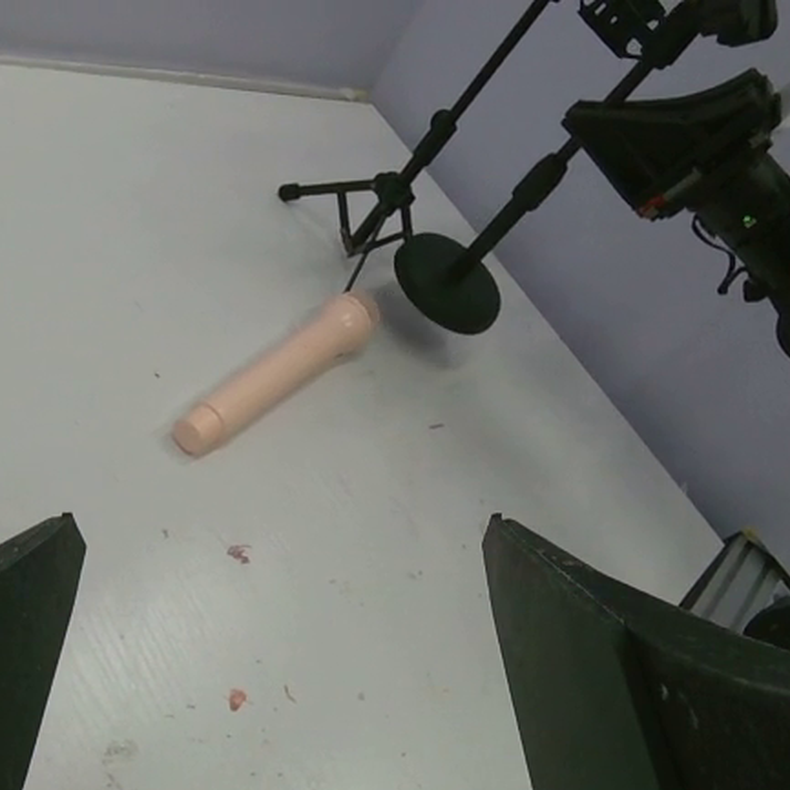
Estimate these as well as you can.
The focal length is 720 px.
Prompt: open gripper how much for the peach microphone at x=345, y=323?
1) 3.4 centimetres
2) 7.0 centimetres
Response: 1

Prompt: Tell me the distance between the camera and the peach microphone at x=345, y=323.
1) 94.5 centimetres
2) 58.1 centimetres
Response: 2

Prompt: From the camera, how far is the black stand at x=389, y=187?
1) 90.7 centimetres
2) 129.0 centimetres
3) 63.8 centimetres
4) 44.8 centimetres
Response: 3

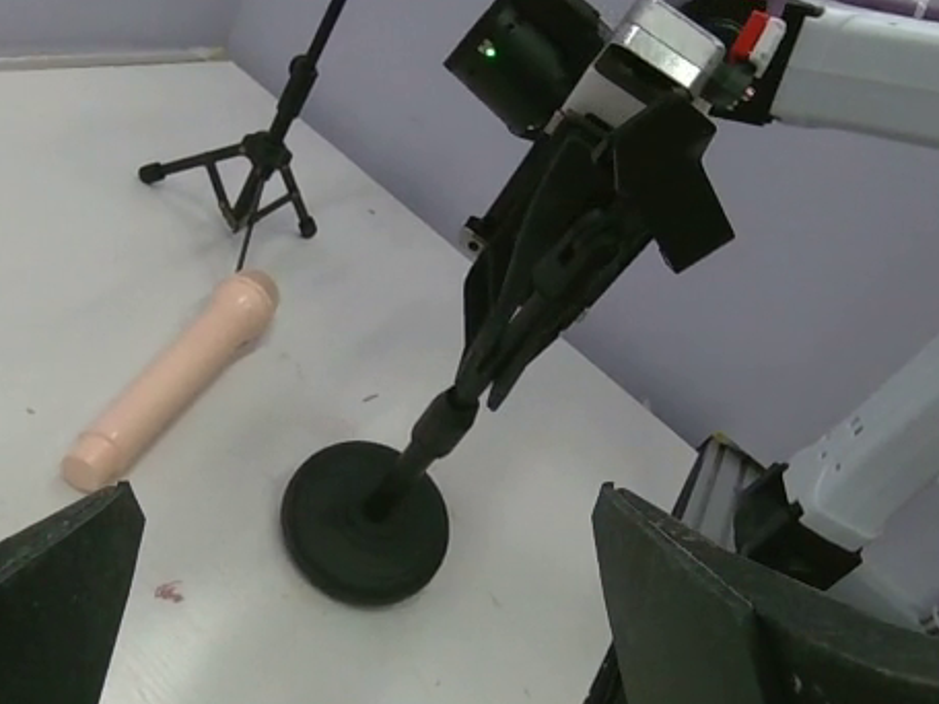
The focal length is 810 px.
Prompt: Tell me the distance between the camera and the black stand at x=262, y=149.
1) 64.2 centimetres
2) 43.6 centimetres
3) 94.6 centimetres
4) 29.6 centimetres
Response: 1

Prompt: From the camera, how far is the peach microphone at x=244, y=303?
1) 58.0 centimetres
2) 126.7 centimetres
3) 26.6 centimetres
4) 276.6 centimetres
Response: 1

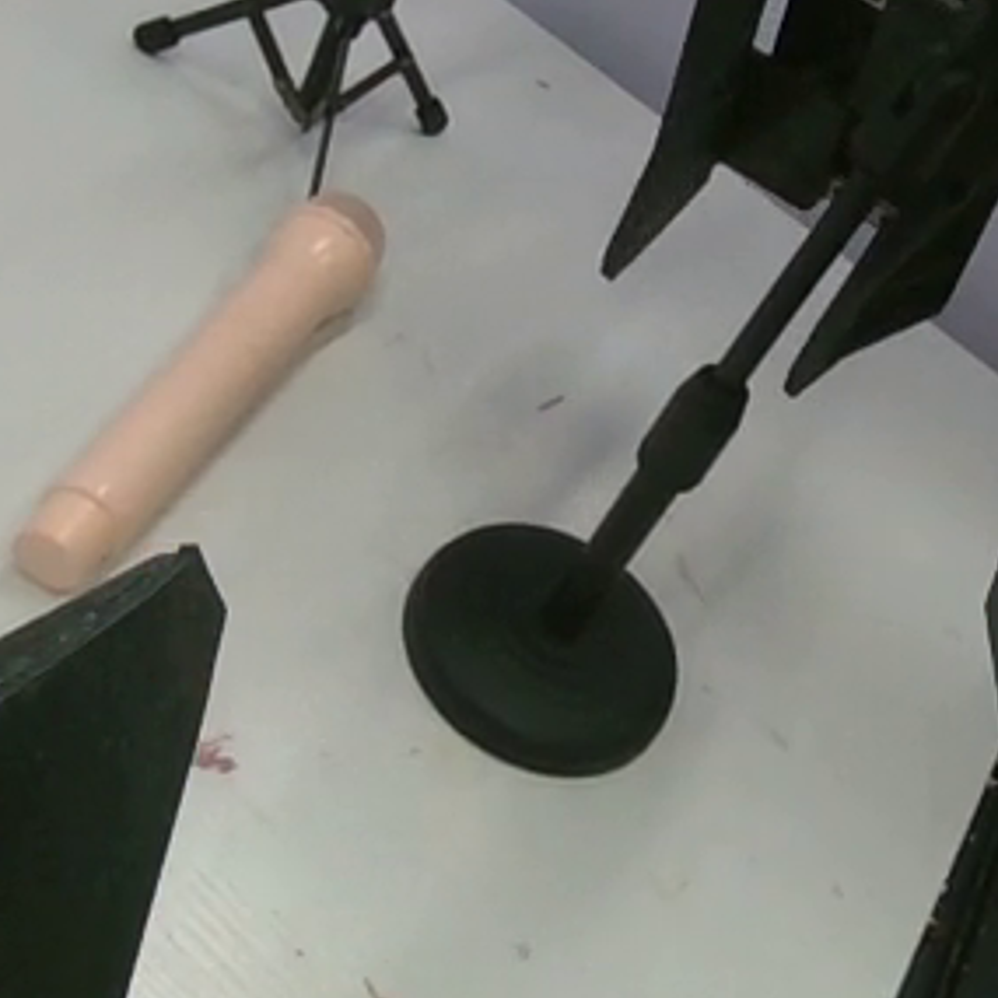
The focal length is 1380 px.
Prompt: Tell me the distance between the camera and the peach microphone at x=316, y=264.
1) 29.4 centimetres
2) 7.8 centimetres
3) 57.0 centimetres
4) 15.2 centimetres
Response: 3

